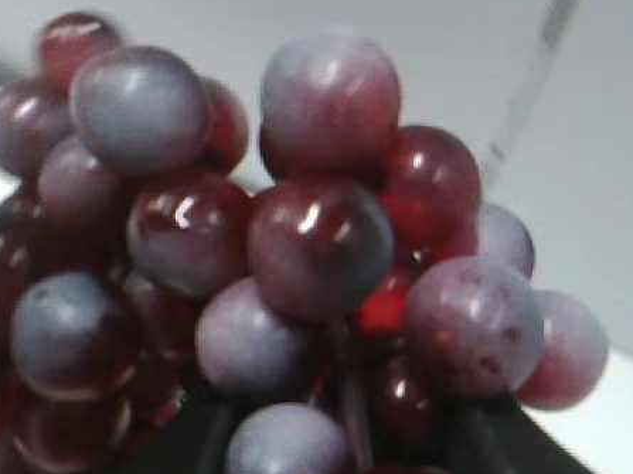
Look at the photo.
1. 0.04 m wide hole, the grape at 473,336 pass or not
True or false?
True
